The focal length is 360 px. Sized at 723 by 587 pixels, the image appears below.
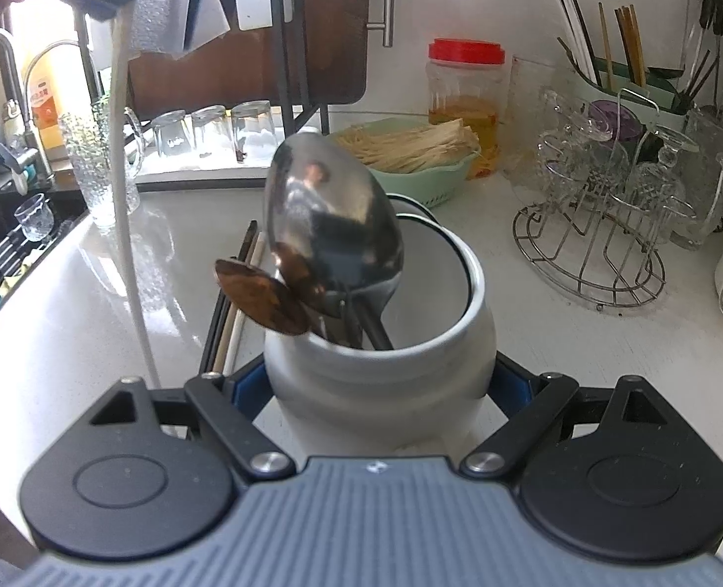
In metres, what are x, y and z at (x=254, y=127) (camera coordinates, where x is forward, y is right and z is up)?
(0.407, -0.135, 0.203)

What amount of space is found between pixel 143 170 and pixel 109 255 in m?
0.177

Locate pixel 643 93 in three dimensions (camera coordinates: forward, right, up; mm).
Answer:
(286, 334, 232)

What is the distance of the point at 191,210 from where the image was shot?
390mm

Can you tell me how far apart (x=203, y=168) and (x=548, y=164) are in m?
0.417

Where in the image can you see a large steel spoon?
[331, 226]

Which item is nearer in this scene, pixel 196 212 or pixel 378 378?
pixel 378 378

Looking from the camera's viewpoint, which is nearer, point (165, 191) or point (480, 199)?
point (480, 199)

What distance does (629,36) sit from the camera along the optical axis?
0.253 m

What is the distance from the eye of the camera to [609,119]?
0.239 metres

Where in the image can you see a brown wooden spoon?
(260, 297)

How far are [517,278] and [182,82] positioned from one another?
48.4cm

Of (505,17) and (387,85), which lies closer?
(505,17)

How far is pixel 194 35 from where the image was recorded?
30.3cm

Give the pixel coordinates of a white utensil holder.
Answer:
(402, 358)

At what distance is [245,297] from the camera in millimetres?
84

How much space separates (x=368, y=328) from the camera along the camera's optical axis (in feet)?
0.294

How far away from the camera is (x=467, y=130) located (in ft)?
0.992

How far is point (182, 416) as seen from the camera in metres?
0.077

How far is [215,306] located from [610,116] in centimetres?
37.6
